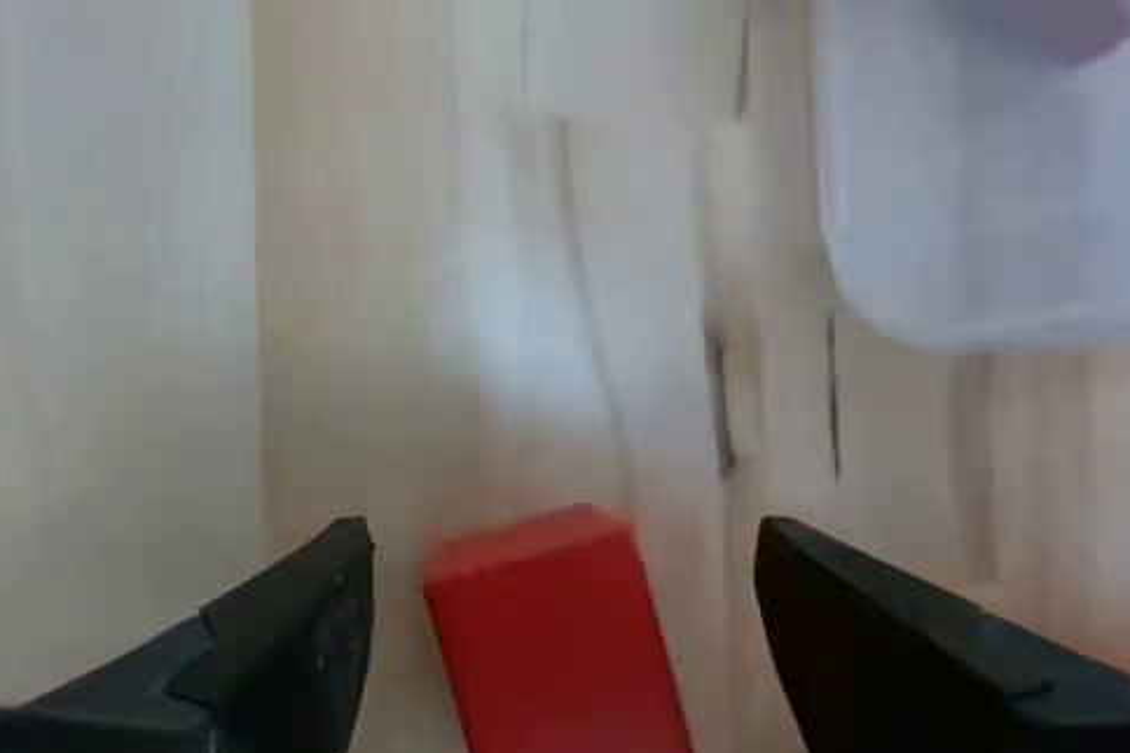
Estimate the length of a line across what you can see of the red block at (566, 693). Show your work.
Actual size: about 3.0 cm
Edge pixels: (461, 723), (671, 665)
Size in the image = sqrt((671 - 461)^2 + (723 - 665)^2) = 218 px
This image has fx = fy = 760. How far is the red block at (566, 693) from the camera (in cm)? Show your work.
Depth = focal length * actual size / size in the image = 760 * 3.0 / 218 = 10.5 cm
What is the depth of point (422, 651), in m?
0.128
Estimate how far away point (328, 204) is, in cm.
12.9
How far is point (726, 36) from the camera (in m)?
0.136
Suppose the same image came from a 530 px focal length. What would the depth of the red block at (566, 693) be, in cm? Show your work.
Depth = focal length * actual size / size in the image = 530 * 3.0 / 218 = 7.3 cm
